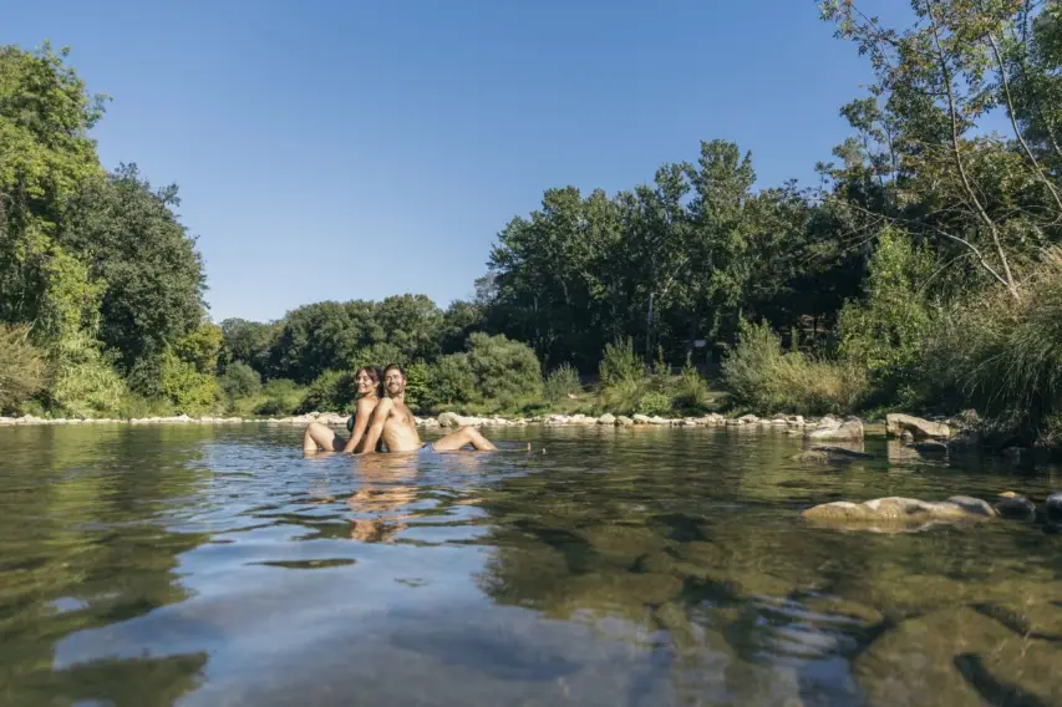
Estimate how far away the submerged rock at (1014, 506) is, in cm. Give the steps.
Edge pixels: (994, 503), (1035, 508)
True span ≈ 26.7 cm
Span in pixels = √((1035 - 994)² + (508 - 503)²) = 41 px
Focal length ≈ 710 px
Depth = focal length × true span / span in pixels = 710 × 26.7 / 41 = 462.4 cm
